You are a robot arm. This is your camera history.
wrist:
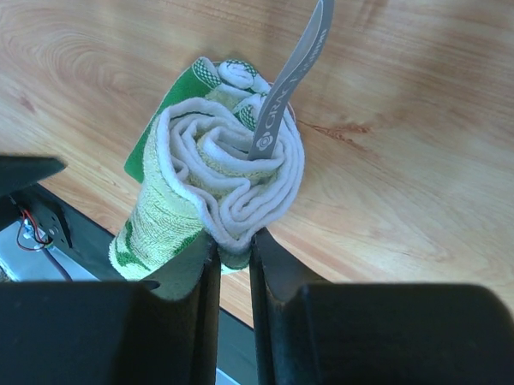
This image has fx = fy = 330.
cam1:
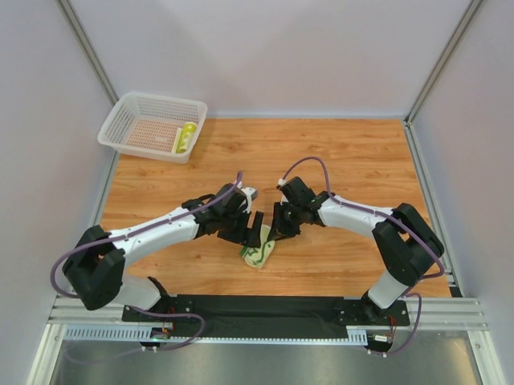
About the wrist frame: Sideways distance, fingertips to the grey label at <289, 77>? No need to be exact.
Right: 2 centimetres.
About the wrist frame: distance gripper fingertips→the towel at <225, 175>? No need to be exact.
Approximately 4 centimetres.
